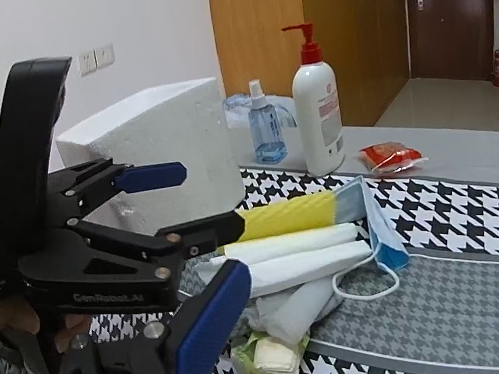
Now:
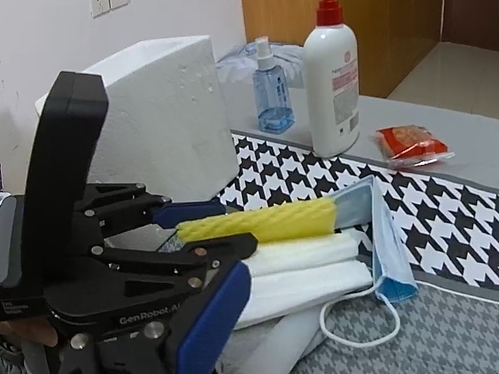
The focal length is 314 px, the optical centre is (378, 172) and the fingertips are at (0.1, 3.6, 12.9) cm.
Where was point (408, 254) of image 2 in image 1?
[399, 236]
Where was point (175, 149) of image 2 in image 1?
[193, 174]
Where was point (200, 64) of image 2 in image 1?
[210, 100]
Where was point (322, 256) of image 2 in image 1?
[327, 237]
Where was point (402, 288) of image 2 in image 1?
[397, 257]
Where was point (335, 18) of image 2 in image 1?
[316, 57]
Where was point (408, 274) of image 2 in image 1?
[401, 246]
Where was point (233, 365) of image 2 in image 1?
[265, 316]
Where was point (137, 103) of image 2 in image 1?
[156, 135]
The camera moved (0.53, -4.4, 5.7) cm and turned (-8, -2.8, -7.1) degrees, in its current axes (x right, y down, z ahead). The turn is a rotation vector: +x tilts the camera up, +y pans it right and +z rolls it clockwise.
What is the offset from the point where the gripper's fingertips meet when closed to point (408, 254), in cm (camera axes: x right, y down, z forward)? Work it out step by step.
Match in image 1: (399, 236)
Lens distortion: small
Without the rotation = (399, 236) rotated by (8, 2.8, 7.1) degrees = (409, 195)
Shift in y = 195 - 254 = -59 px
Pixels from centre = 195 - 172 = 23 px
Depth = (focal length * move down - pixels from centre * move ahead) / shift = (314 * (-4.4) - 23 * 5.7) / (-59) = (-1381.6 - 131.1) / (-59) = -1512.7 / (-59) = 25.6 cm
Right of the camera ~ 2.5 cm
Down from the camera ~ 6.9 cm
From the fingertips = (right, down, depth) - fingertips = (2.5, 6.9, 25.6) - (0.1, 3.6, 12.9) = (2.4, 3.3, 12.7) cm
Between the fingers? no
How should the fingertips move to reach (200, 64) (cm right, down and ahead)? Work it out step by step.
Match in image 1: (210, 100)
Lens distortion: too large to triangulate
Estimated depth ~ 23.9 cm
Right of the camera ~ -16.2 cm
Down from the camera ~ -9.8 cm
From the fingertips = (right, down, depth) - fingertips = (-16.2, -9.8, 23.9) - (0.1, 3.6, 12.9) = (-16.3, -13.4, 11.0) cm
Between the fingers? no
